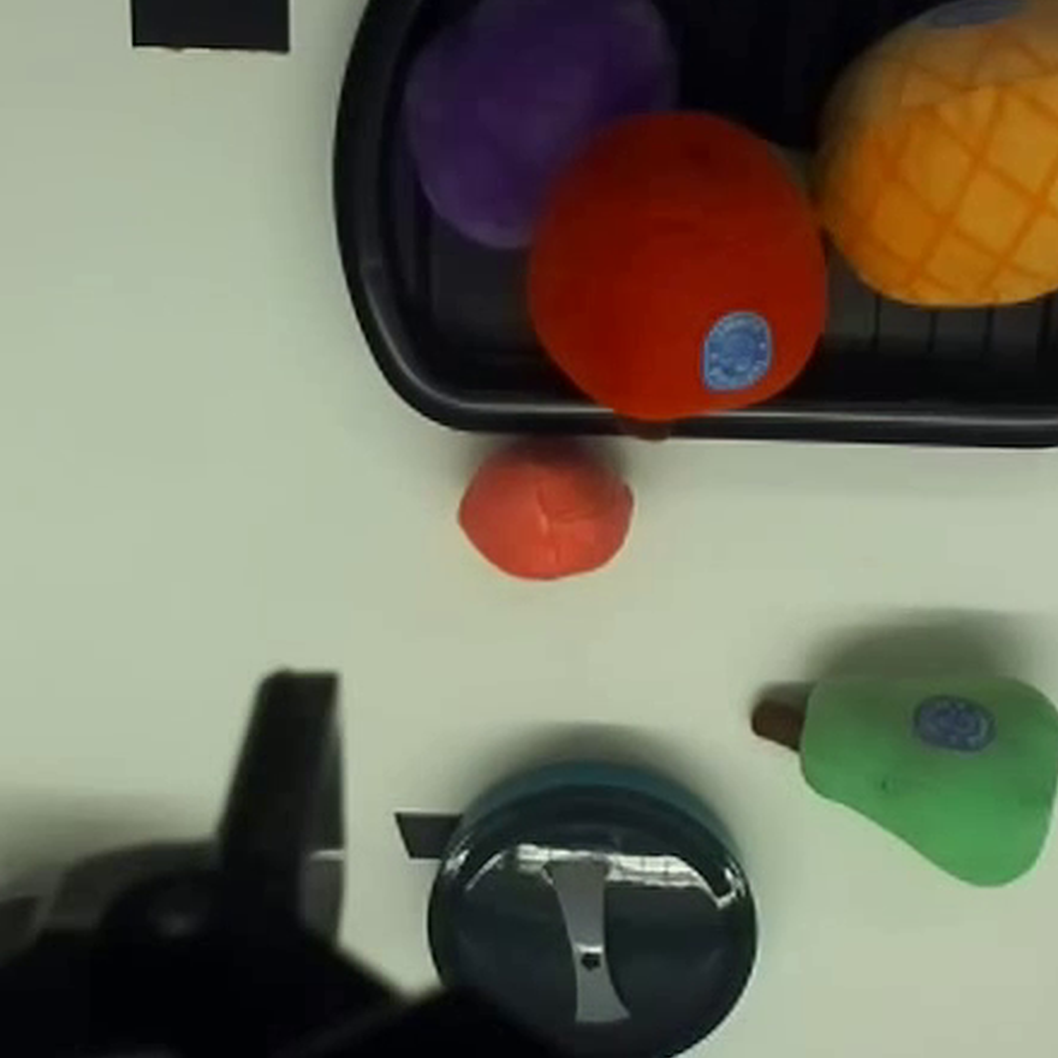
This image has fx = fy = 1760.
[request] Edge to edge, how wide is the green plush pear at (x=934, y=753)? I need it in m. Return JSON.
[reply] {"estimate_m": 0.053}
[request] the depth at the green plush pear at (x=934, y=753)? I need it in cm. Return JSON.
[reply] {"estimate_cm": 54.3}
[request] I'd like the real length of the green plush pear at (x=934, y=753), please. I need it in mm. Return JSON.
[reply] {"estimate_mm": 78}
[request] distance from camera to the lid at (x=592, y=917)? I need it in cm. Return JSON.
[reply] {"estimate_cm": 59.8}
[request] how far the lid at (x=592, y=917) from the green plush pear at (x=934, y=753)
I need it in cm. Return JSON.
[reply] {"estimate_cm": 13.1}
